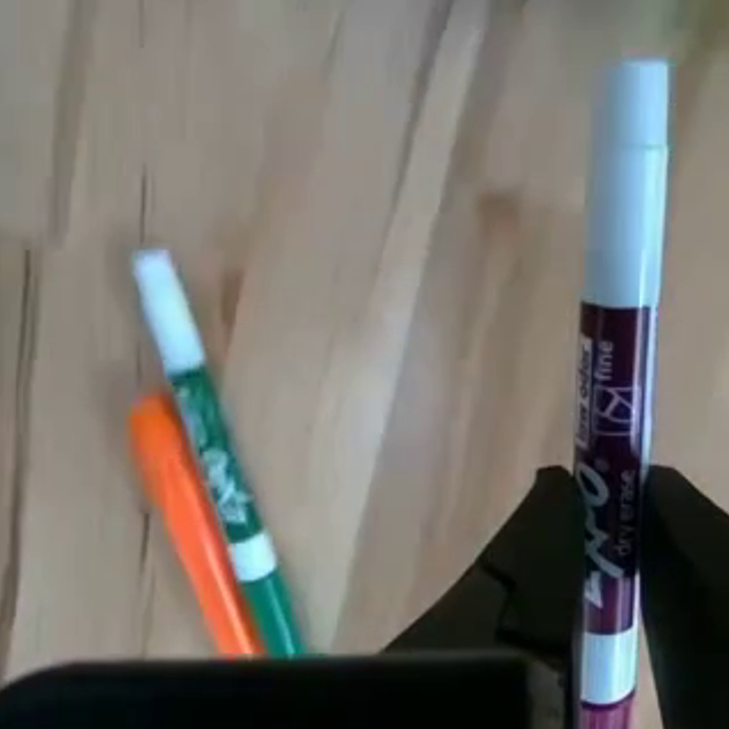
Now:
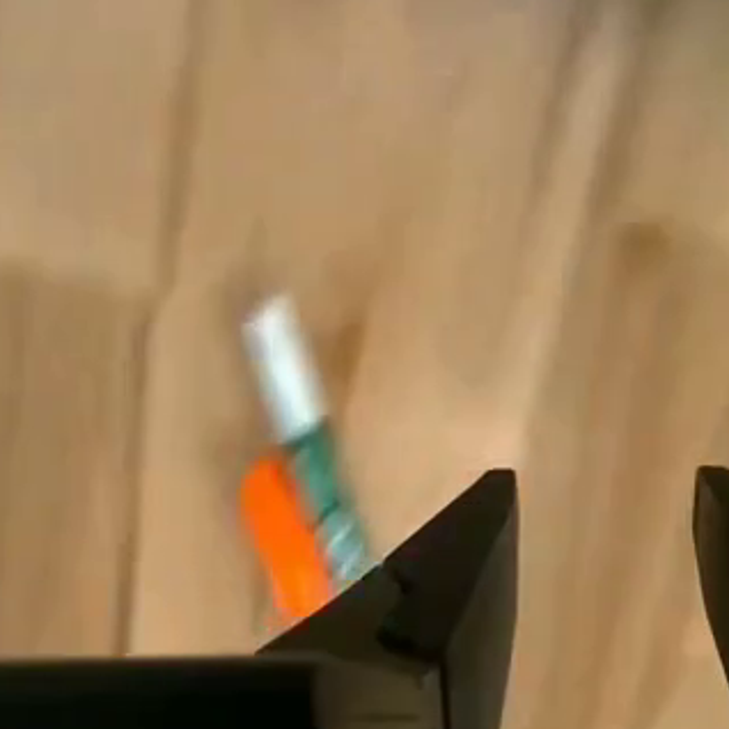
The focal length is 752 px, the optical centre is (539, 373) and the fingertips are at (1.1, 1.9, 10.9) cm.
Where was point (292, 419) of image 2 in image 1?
[176, 355]
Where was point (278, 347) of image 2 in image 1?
[164, 290]
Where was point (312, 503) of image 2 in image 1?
[193, 437]
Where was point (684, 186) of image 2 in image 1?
[536, 160]
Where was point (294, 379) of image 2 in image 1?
[177, 322]
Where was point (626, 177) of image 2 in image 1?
[485, 150]
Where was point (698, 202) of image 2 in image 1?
[548, 175]
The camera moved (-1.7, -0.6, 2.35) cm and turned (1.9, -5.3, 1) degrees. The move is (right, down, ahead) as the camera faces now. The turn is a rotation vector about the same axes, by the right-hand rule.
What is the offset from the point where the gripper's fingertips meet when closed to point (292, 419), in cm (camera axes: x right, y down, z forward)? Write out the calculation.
In image 1: (176, 355)
Lens distortion: small
Without the rotation = (176, 355) rotated by (-1.9, 5.3, -1) degrees = (258, 386)
Shift in x = 258 - 292 = -34 px
Pixels from centre = 258 - 539 = -281 px
Depth = (focal length · move right - pixels from centre · move ahead) / shift = (752 · (-1.7) - (-281) · 2.35) / (-34) = (-1278.4 - (-660.35)) / (-34) = -618.05 / (-34) = 18.2 cm
Right of the camera = (x - centre x) · depth / focal length = (292 - 539) · 18.2 / 752 = -6.0 cm
Down from the camera = (y - centre y) · depth / focal length = (419 - 373) · 18.2 / 752 = 1.1 cm
From the fingertips = (right, down, depth) - fingertips = (-6.0, 1.1, 18.2) - (1.1, 1.9, 10.9) = (-7.1, -0.8, 7.3) cm
Is that point where the fingertips would close? no
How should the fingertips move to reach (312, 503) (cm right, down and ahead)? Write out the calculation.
In image 1: (193, 437)
Lens distortion: small
Without the rotation = (193, 437) rotated by (-1.9, 5.3, -1) degrees = (274, 465)
Shift in x = 274 - 312 = -38 px
Pixels from centre = 274 - 539 = -265 px
Depth = (focal length · move right - pixels from centre · move ahead) / shift = (752 · (-1.7) - (-265) · 2.35) / (-38) = (-1278.4 - (-622.75)) / (-38) = -655.65 / (-38) = 17.3 cm
Right of the camera = (x - centre x) · depth / focal length = (312 - 539) · 17.3 / 752 = -5.2 cm
Down from the camera = (y - centre y) · depth / focal length = (503 - 373) · 17.3 / 752 = 3.0 cm
From the fingertips = (right, down, depth) - fingertips = (-5.2, 3.0, 17.3) - (1.1, 1.9, 10.9) = (-6.3, 1.1, 6.4) cm
Is that point where the fingertips would close? no
